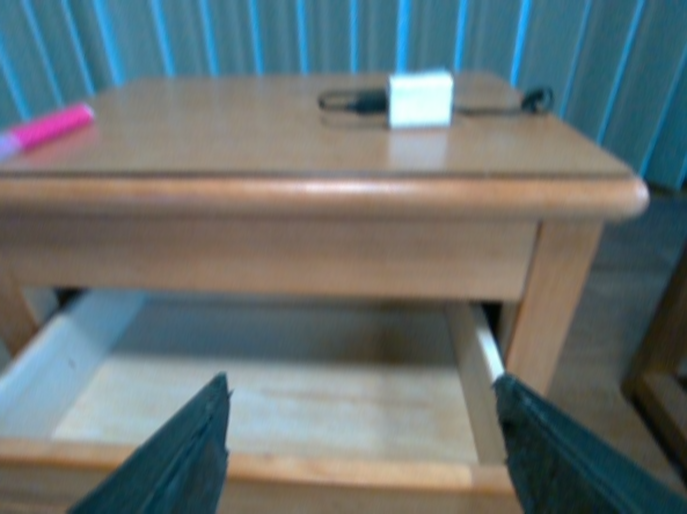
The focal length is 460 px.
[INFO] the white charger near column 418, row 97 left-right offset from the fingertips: right 69 mm
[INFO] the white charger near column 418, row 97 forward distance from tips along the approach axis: 300 mm
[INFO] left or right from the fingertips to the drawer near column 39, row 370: left
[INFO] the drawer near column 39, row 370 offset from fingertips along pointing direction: 198 mm
